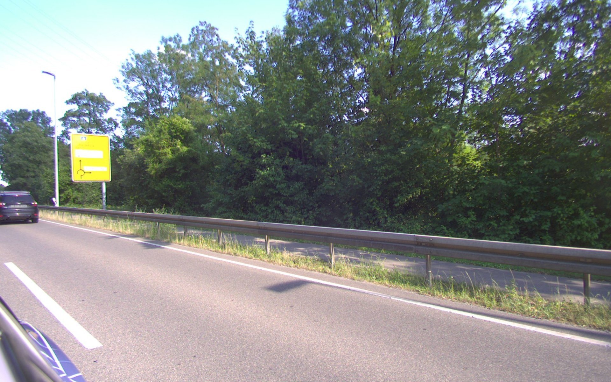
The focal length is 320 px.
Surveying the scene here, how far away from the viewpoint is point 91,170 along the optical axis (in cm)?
2346

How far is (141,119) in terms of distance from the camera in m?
40.8

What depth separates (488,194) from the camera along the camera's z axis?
745 cm

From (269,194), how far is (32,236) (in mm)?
8956

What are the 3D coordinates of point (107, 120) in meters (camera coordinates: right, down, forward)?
(-27.70, -9.68, 45.38)

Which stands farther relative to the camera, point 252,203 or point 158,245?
point 252,203

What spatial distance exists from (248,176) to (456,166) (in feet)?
27.5

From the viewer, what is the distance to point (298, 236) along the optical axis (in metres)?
7.01

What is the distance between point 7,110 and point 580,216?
343 feet

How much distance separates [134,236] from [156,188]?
744 cm

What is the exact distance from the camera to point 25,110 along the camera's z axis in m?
78.2

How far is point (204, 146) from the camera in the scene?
723 inches

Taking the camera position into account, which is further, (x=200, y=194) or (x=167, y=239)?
(x=200, y=194)

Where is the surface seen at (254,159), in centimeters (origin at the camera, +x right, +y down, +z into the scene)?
(-190, -122, 1306)

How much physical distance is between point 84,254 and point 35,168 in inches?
2391

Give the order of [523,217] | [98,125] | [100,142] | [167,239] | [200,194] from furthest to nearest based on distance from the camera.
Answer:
[98,125]
[100,142]
[200,194]
[167,239]
[523,217]

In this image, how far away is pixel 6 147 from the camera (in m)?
61.5

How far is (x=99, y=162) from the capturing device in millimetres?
23833

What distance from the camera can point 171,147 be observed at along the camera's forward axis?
1829 cm

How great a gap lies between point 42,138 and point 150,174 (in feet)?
212

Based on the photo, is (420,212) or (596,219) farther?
(420,212)

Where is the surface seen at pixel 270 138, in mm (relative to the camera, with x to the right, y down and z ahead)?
(-1198, -1953, 12534)

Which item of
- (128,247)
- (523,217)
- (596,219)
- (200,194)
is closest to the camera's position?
(596,219)
